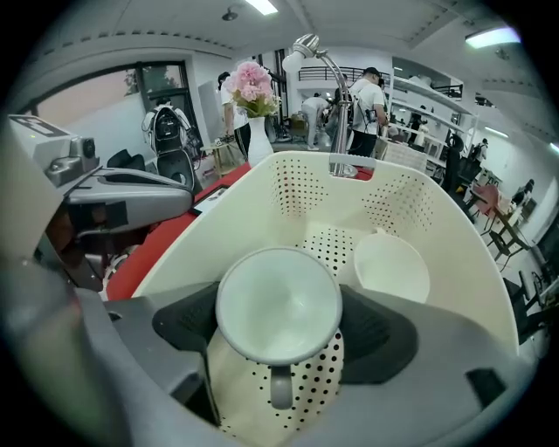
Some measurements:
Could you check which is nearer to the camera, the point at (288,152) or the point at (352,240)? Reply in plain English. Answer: That's the point at (288,152).
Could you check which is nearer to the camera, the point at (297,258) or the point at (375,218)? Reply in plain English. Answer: That's the point at (297,258).
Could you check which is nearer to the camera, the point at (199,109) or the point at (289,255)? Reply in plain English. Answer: That's the point at (289,255).
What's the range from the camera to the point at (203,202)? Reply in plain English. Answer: I'd say 0.360 metres.
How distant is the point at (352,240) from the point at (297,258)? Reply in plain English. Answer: 0.181 metres
